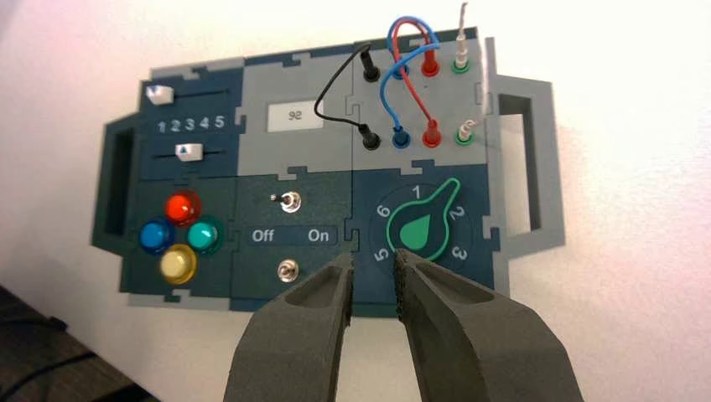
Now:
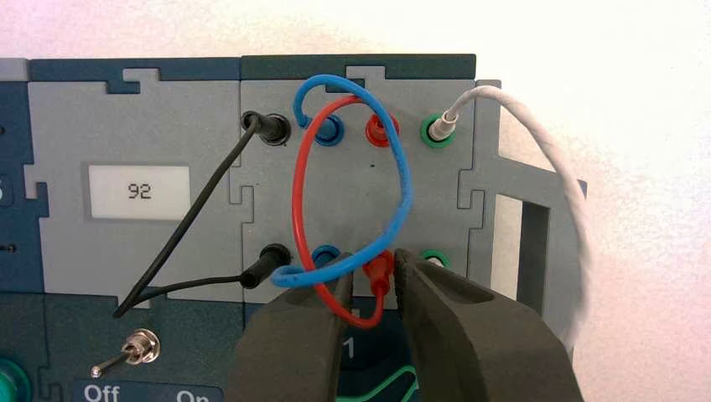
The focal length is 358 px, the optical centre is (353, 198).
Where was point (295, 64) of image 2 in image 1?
[382, 42]
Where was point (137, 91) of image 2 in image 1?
[299, 64]
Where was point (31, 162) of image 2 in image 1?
[239, 105]
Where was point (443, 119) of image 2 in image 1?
[462, 52]
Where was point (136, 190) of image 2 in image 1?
[293, 115]
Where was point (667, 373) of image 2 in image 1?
[675, 260]
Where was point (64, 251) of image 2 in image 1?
[251, 151]
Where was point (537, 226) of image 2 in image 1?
[528, 114]
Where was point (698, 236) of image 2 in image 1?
[675, 153]
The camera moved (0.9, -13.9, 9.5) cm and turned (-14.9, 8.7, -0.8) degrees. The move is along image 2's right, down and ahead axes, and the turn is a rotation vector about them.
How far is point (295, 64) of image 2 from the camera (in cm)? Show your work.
In image 1: (382, 42)
Lens distortion: small
Without the rotation = (382, 42) rotated by (14.9, -8.7, 0.8) degrees = (331, -86)
Disparity in y = -86 − 64 = -150 px
Pixels from centre = -86 − 198 = -284 px
Depth = (focal length × move down − pixels from centre × move ahead) / disparity = (358 × (-13.9) − (-284) × 9.5) / (-150) = (-4976.2 − (-2698)) / (-150) = -2278.2 / (-150) = 15.2 cm
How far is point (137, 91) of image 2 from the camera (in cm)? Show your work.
In image 1: (299, 64)
Lens distortion: small
Without the rotation = (299, 64) rotated by (14.9, -8.7, 0.8) degrees = (231, -66)
Disparity in y = -66 − 91 = -157 px
Pixels from centre = -66 − 198 = -264 px
Depth = (focal length × move down − pixels from centre × move ahead) / disparity = (358 × (-13.9) − (-264) × 9.5) / (-157) = (-4976.2 − (-2508)) / (-157) = -2468.2 / (-157) = 15.7 cm
